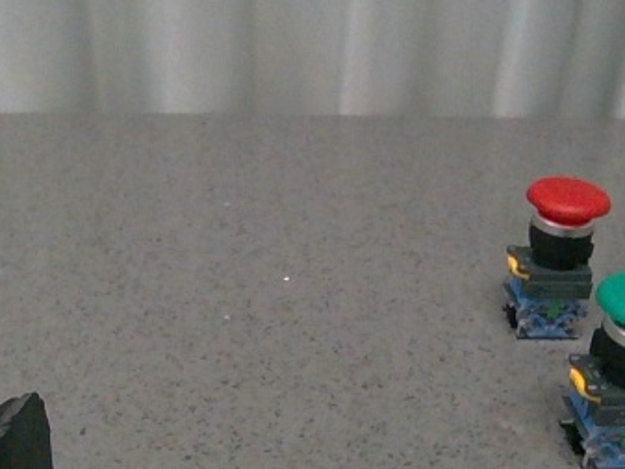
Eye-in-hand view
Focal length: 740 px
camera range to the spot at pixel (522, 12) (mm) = 655
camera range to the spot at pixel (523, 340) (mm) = 381
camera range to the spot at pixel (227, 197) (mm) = 523
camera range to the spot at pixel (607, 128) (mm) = 678
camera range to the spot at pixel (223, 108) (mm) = 686
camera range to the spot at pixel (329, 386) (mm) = 341
